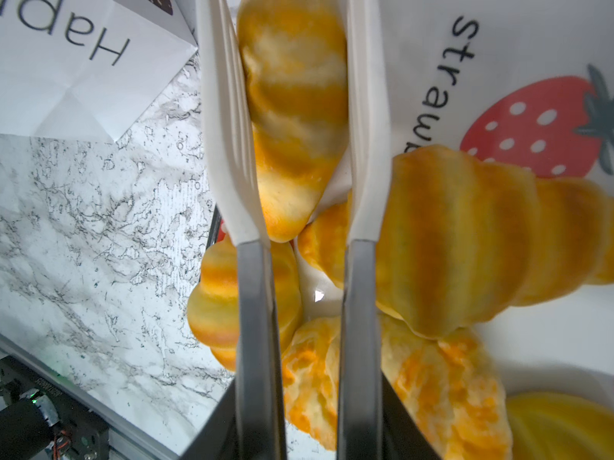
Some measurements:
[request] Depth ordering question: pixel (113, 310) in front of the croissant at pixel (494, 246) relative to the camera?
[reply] Nope.
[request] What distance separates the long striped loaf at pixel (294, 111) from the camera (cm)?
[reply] 9.5
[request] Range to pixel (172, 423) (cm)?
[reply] 26.2
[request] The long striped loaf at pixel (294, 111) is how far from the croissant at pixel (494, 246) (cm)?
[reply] 8.6
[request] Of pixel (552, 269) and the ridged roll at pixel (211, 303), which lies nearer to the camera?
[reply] pixel (552, 269)
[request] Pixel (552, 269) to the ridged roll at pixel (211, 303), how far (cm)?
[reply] 15.1
